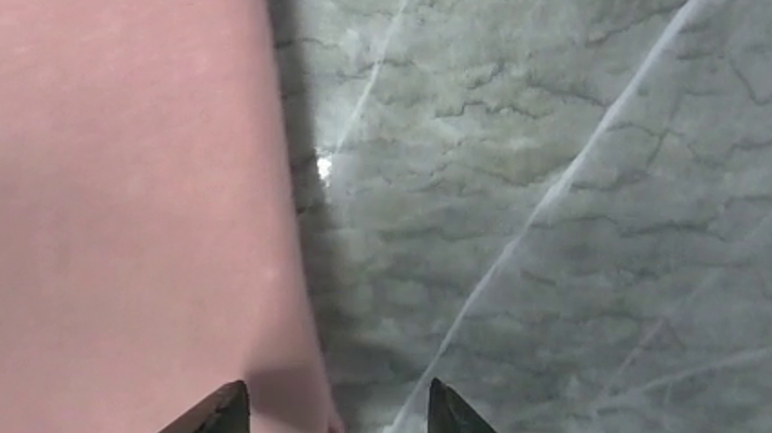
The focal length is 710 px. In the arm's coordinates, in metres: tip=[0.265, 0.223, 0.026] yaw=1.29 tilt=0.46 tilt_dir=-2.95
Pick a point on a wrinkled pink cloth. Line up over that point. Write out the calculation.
Wrinkled pink cloth: pixel (33, 229)
Spot straight below the gripper: (352, 367)
Gap right in the picture: about -0.070 m
Gap up in the picture: about 0.031 m
Picture right, in the arm's axes = (cos(yaw), sin(yaw)) = (cos(1.29), sin(1.29)) = (0.277, 0.961)
Picture up, in the arm's axes = (-sin(yaw), cos(yaw)) = (-0.961, 0.277)
Move = gap right * picture right + gap up * picture up = -0.070 * (0.277, 0.961) + 0.031 * (-0.961, 0.277) = (-0.049, -0.059) m
Target = tip + move = (0.265, 0.223) + (-0.049, -0.059) = (0.216, 0.164) m
Distance to move = sqrt((-0.049)^2 + (-0.059)^2) = 0.077 m
Lined up before moving (within 0.02 m)? 0.077 >= 0.02, so no
